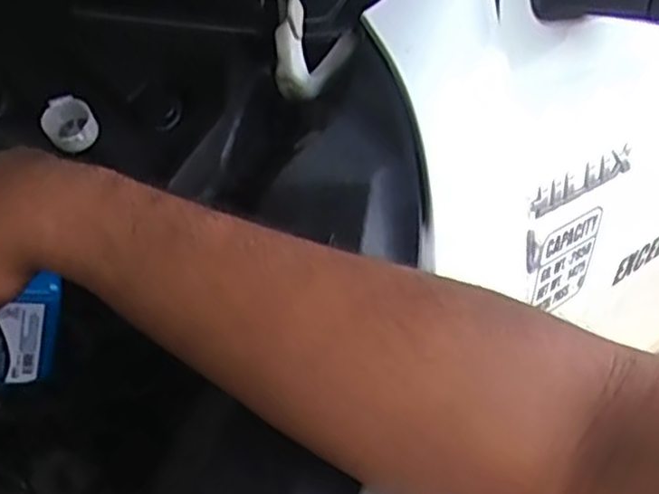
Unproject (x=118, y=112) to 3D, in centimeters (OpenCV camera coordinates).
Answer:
(-15.1, -9.6, 52.2)

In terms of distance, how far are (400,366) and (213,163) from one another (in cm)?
27.9

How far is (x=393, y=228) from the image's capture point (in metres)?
0.39

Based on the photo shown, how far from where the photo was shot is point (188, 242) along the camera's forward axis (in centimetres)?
29.0

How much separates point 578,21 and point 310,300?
0.59m

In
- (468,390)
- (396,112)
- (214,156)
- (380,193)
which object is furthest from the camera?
(214,156)

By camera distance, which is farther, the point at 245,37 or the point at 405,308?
the point at 245,37

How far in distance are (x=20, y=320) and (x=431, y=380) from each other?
0.769 ft

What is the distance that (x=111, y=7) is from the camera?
50.2cm

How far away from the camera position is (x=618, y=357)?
0.28 m

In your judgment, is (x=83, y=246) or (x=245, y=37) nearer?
(x=83, y=246)

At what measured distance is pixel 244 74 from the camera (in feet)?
1.70

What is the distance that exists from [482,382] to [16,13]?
42.2 centimetres

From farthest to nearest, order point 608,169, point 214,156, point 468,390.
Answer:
point 608,169 > point 214,156 > point 468,390

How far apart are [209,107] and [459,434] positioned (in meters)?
0.33

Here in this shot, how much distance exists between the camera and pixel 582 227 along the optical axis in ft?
2.75

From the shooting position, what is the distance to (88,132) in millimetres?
507

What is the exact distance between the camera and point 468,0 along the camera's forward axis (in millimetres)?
660

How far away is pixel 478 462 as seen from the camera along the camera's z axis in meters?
0.26

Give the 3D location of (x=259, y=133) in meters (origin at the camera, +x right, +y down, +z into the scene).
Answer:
(-0.053, -0.085, 0.543)

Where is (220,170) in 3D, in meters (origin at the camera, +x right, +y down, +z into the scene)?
(-0.076, -0.054, 0.508)

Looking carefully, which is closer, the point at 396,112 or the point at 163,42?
the point at 396,112
